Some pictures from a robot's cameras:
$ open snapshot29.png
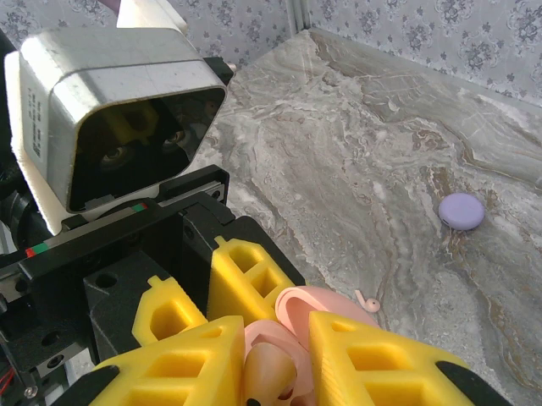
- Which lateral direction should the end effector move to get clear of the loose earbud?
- left
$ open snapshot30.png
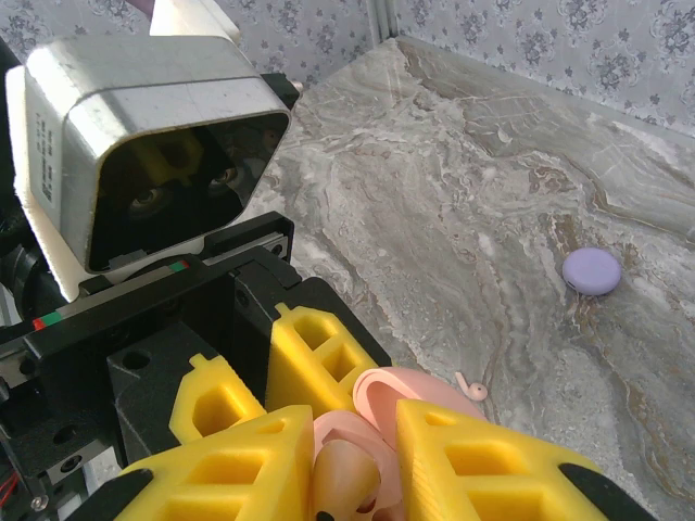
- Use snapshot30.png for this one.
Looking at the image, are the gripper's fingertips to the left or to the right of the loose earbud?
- left
